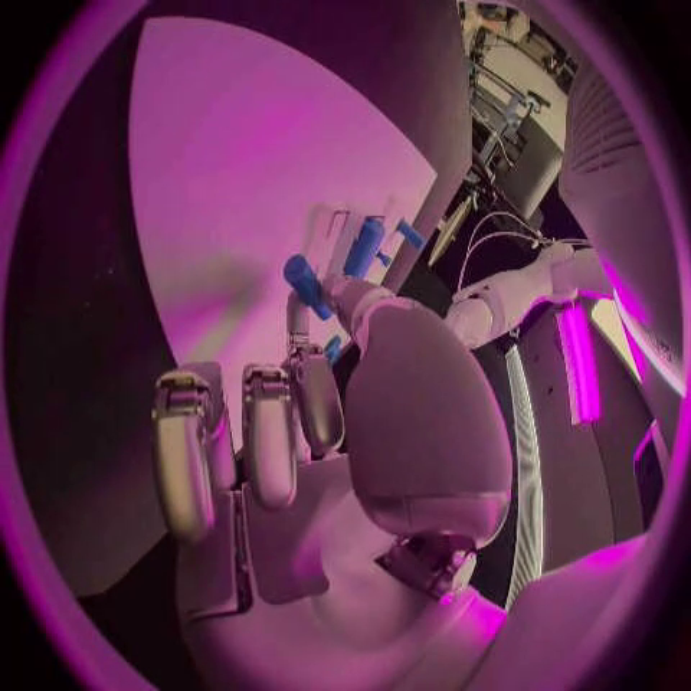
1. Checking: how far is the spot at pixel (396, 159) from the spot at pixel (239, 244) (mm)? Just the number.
160
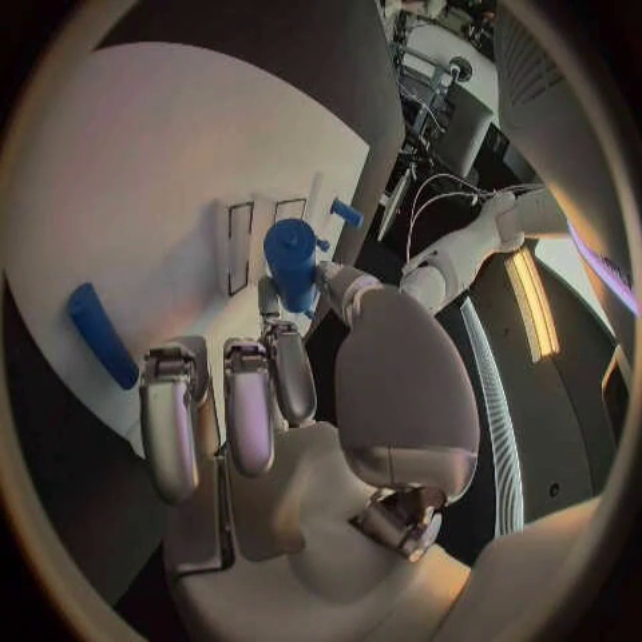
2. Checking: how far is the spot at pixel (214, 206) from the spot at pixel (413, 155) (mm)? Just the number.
895
